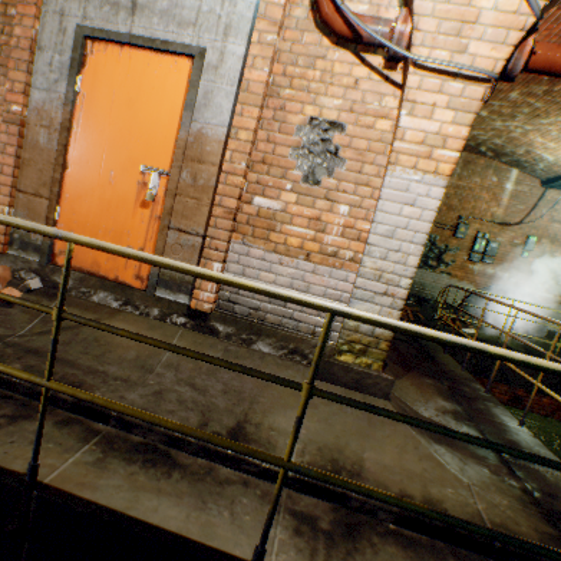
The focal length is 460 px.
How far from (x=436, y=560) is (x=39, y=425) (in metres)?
2.32

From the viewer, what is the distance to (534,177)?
44.0ft

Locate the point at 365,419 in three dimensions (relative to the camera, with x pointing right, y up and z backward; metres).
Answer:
(0.66, -1.14, -3.74)

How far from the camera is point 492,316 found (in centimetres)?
1375

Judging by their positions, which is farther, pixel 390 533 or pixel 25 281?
pixel 25 281

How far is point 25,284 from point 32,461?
249cm

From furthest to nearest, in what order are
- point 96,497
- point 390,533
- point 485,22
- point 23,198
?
point 23,198 > point 485,22 > point 390,533 > point 96,497

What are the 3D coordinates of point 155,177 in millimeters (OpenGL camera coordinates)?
(-1166, 938, -4198)

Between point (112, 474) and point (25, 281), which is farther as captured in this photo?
point (25, 281)

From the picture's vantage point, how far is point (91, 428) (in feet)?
9.46

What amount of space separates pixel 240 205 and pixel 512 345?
11.0 meters

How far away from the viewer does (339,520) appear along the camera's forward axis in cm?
271

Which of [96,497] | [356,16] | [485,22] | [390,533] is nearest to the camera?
[96,497]

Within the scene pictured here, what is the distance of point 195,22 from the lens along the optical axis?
13.4 feet

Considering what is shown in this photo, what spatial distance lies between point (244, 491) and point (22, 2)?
460 centimetres

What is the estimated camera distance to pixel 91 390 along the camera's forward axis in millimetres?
3166

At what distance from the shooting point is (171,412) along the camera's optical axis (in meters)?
3.19

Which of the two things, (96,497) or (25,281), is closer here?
(96,497)

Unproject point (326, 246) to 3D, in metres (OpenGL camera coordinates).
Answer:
(0.38, 0.29, -4.20)

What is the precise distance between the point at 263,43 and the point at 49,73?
2.03 m

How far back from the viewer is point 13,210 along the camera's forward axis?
14.4 ft

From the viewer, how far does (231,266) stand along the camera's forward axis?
429 centimetres

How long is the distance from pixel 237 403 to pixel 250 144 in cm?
219
